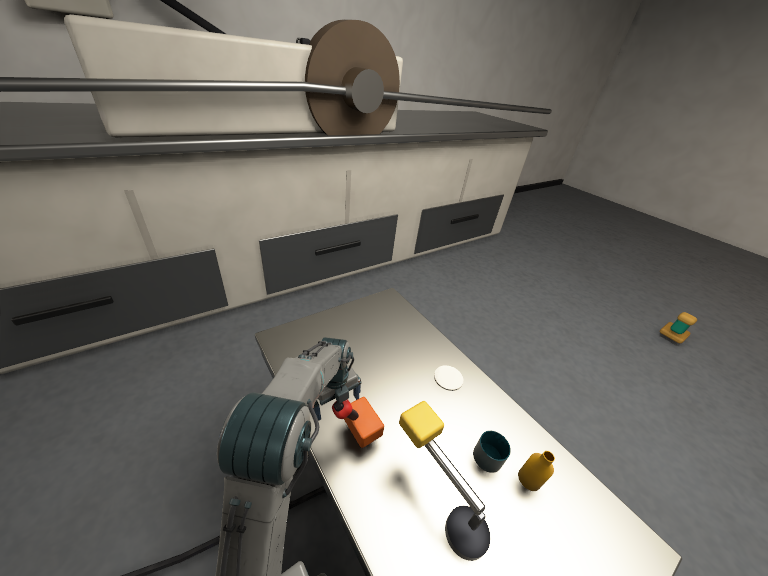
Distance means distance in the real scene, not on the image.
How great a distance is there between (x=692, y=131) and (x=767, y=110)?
748 millimetres

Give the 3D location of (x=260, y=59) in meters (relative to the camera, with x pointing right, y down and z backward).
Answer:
(-0.685, -1.268, -1.753)

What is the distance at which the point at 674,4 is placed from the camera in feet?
15.46

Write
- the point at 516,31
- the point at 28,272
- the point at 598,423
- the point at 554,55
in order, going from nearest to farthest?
the point at 28,272 < the point at 598,423 < the point at 516,31 < the point at 554,55

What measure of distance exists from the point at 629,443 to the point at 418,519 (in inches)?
75.47

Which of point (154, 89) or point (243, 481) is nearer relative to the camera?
point (243, 481)

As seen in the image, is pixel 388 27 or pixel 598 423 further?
pixel 388 27

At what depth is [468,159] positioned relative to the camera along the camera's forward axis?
3.15m

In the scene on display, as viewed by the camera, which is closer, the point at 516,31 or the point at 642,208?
the point at 516,31

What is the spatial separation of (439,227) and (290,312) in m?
1.83

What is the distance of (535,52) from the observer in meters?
4.33

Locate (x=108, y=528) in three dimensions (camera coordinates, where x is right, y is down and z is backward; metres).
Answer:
(-1.222, 1.067, -1.401)

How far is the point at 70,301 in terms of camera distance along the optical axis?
1881mm

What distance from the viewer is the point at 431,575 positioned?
73.7 centimetres

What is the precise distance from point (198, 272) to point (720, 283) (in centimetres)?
563.3

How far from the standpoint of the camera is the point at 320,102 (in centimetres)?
201.4

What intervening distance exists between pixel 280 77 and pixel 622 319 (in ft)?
11.47

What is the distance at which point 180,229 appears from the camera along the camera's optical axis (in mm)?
2021

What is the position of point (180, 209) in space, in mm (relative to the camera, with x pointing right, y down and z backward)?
(-1262, -487, -1960)

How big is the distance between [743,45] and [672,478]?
19.607 ft

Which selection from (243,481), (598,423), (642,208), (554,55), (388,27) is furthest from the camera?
(642,208)

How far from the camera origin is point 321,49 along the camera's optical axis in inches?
73.15

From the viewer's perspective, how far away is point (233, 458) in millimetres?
370
